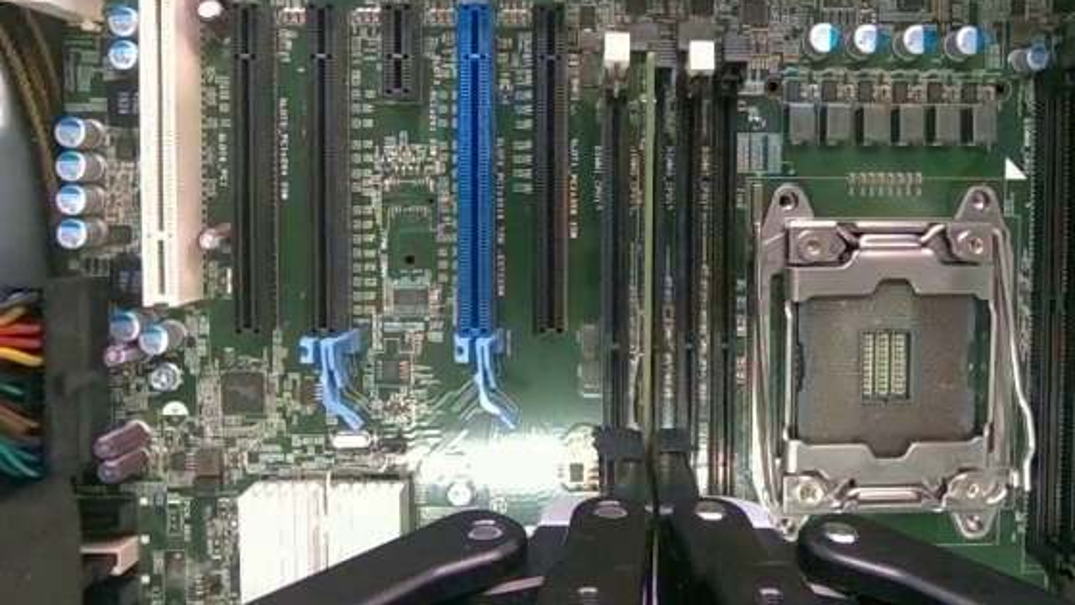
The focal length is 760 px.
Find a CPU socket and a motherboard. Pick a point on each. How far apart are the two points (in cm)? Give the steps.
CPU socket: at (889, 404), depth: about 21.7 cm
Motherboard: at (544, 158), depth: about 21.3 cm
Offset in the image plane: about 12.2 cm
Depth offset = 21.7 - 21.3 = 0.4 cm
Distance = sqrt(offset in the image plane^2 + depth offset^2) = sqrt(12.2^2 + 0.4^2) = 12.2 cm
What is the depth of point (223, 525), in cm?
21.5
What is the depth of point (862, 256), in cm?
21.2
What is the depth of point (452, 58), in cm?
21.3
